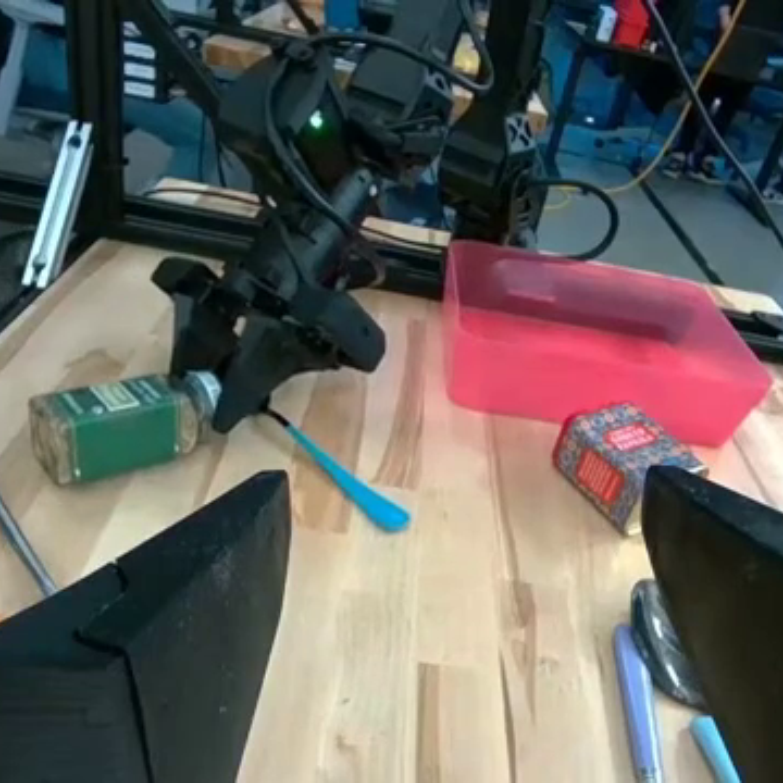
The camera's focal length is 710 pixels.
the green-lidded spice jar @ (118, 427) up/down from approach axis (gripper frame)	Down 10.3 cm
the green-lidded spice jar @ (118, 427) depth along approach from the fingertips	26.3 cm
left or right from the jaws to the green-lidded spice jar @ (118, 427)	Left
